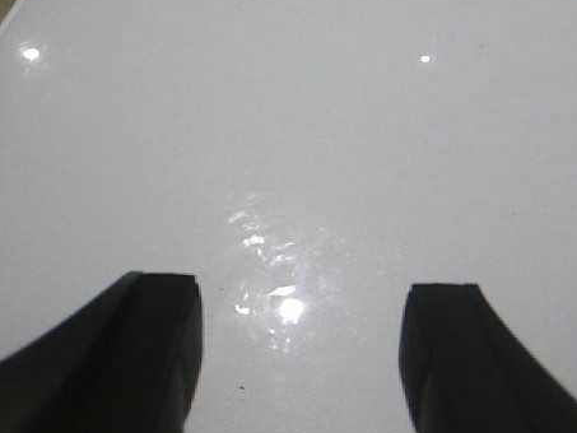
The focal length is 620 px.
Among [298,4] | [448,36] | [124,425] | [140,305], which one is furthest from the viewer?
[298,4]

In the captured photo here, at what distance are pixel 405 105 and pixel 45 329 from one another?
33.1cm

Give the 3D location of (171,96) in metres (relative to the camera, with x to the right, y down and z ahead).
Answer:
(-0.103, -0.106, 0.550)

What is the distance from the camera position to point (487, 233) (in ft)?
1.466

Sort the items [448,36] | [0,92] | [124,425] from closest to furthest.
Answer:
[124,425] < [0,92] < [448,36]

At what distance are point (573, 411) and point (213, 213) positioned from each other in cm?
39.7

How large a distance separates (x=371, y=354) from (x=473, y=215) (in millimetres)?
137

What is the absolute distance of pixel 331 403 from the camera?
1.230 ft

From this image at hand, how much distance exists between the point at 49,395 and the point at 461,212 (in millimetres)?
414

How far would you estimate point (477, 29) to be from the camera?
60.1 cm

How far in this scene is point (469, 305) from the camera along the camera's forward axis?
0.105 m

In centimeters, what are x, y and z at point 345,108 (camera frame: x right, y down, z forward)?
(5.0, -9.3, 53.4)

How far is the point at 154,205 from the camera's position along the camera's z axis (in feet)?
1.550

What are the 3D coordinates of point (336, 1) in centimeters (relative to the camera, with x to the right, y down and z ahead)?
(5.0, -22.3, 63.6)

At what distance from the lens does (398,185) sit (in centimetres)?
47.8

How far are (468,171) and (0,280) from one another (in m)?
0.347

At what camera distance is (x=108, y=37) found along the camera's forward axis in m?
0.605

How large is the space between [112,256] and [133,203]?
4.9 cm

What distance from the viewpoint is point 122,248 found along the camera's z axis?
0.448m

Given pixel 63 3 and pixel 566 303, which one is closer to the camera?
pixel 566 303

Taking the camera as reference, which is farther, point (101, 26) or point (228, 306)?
point (101, 26)

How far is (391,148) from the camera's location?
0.503 meters
